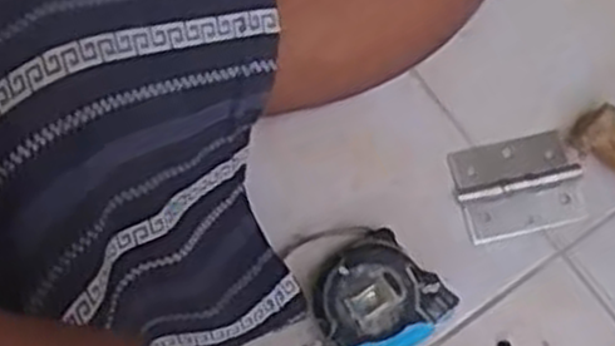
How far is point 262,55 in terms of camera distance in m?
0.503

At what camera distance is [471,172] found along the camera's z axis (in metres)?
0.628

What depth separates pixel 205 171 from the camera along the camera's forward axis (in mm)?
524

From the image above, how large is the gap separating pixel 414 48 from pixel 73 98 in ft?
0.737

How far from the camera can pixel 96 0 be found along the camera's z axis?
1.523 ft

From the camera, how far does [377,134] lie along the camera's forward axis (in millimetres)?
631

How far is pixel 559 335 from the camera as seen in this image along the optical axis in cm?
60.1

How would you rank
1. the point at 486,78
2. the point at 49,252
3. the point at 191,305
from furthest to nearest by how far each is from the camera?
the point at 486,78 → the point at 191,305 → the point at 49,252

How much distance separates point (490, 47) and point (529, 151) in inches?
2.92

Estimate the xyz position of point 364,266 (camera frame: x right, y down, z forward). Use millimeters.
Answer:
(33, 55, 580)

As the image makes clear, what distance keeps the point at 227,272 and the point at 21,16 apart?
185 mm

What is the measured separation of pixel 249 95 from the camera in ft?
1.687

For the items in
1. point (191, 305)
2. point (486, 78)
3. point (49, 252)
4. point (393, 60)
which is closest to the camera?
point (49, 252)

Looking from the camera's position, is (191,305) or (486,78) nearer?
(191,305)

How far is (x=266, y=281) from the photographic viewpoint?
57.3 cm

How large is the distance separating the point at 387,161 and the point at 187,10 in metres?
0.198

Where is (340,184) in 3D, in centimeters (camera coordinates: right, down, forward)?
(2.1, 0.8, 62.9)

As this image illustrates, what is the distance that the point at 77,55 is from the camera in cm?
45.2

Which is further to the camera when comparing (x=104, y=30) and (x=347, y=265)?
(x=347, y=265)

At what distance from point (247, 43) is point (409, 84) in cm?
17.0

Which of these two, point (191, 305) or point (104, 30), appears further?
point (191, 305)

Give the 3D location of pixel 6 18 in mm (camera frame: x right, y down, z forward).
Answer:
(-139, -72, 449)

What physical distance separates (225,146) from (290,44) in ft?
0.217
